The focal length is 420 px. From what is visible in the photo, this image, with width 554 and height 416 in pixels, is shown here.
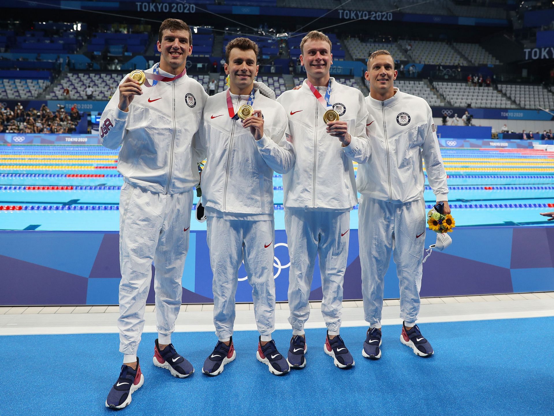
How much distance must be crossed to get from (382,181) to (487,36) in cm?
3335

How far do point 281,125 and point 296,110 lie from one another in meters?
0.17

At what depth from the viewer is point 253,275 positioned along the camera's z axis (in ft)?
8.75

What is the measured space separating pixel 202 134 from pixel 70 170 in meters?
7.98

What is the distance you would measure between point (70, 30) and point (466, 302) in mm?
28629

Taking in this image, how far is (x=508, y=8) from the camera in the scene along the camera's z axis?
28962 millimetres

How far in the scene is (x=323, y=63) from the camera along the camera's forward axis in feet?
8.68

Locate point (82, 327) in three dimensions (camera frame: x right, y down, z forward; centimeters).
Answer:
(-148, 90, 317)

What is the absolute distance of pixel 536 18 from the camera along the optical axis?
1014 inches

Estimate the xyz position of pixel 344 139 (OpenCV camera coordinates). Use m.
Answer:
(0.40, -0.41, 2.50)

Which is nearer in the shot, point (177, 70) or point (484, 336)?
point (177, 70)

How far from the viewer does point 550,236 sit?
13.0 ft

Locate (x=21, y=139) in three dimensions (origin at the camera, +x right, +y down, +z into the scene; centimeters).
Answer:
(-803, -215, 1314)

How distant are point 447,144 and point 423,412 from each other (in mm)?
14380

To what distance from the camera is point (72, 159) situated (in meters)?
10.6

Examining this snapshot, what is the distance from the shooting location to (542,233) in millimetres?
3954

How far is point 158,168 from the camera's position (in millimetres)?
2473

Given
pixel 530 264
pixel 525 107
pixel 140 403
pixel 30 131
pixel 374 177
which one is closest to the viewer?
pixel 140 403

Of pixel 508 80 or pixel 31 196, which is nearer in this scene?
pixel 31 196

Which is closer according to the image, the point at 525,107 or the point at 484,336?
the point at 484,336

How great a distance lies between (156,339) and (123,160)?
1.18m

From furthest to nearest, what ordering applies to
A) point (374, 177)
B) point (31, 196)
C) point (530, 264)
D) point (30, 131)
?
point (30, 131) > point (31, 196) > point (530, 264) > point (374, 177)

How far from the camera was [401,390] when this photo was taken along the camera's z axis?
2472 mm
